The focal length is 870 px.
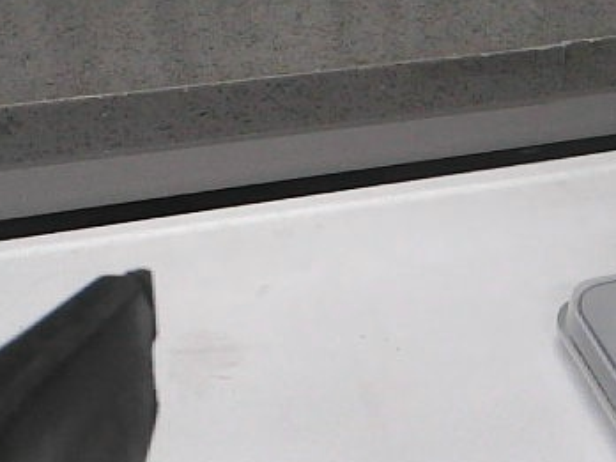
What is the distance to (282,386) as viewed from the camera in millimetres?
465

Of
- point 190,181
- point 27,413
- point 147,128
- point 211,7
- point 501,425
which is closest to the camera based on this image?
point 27,413

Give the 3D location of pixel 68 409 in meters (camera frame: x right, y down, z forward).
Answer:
(-0.023, 0.017, 0.092)

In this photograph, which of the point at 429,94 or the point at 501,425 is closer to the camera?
the point at 501,425

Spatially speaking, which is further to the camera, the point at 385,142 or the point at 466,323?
the point at 385,142

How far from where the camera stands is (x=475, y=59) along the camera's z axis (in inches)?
21.24

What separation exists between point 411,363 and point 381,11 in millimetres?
257

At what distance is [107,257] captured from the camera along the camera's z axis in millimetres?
553

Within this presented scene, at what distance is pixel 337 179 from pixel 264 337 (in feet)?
0.477

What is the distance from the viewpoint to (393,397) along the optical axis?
0.453m

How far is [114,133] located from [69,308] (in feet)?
1.480

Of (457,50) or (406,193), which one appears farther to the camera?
(406,193)

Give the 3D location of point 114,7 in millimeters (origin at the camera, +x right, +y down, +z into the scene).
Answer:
(-137, -158, 621)

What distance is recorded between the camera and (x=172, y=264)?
0.543m

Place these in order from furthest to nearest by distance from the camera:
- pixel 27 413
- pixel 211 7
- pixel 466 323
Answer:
pixel 211 7
pixel 466 323
pixel 27 413

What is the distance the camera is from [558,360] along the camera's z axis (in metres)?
0.464

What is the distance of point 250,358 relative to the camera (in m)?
0.481

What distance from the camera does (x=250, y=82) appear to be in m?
0.530

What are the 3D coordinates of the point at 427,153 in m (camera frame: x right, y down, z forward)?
(0.082, -0.053, 0.595)

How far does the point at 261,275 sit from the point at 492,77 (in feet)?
0.637

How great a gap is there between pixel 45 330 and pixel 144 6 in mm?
560

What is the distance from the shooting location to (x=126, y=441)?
0.350ft

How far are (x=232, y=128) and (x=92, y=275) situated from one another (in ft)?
0.391
